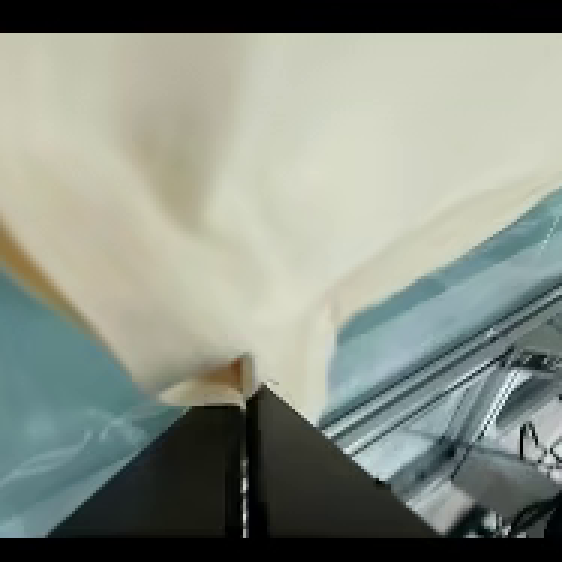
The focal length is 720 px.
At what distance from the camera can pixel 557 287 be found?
0.434 meters

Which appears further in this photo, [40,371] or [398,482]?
[398,482]

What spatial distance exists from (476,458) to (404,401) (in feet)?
0.569

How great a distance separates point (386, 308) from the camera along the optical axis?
0.305 m

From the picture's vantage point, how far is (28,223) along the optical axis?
15.1 cm

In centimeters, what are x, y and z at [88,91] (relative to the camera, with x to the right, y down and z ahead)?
(-3.9, -3.8, 14.5)

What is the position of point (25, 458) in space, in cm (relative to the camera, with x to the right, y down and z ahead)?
(-7.2, 5.0, 19.9)

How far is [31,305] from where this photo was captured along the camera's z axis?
0.168 metres

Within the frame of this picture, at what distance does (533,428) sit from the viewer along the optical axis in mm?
711

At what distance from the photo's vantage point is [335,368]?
0.304m

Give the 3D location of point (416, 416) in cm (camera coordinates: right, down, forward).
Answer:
(6.8, 6.9, 36.7)

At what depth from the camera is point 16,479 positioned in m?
0.201

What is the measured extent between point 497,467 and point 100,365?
1.199 ft

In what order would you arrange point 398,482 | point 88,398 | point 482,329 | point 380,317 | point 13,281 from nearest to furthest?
point 13,281 < point 88,398 < point 380,317 < point 482,329 < point 398,482

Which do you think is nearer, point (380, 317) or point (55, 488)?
point (55, 488)

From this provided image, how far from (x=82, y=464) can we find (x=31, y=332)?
0.063 m

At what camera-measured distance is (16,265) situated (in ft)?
0.513

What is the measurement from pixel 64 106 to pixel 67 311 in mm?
55

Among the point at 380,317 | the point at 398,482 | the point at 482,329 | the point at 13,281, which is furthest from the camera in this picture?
the point at 398,482

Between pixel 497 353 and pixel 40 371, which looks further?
pixel 497 353

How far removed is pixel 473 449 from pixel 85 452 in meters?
0.351

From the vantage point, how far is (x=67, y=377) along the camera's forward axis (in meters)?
0.191
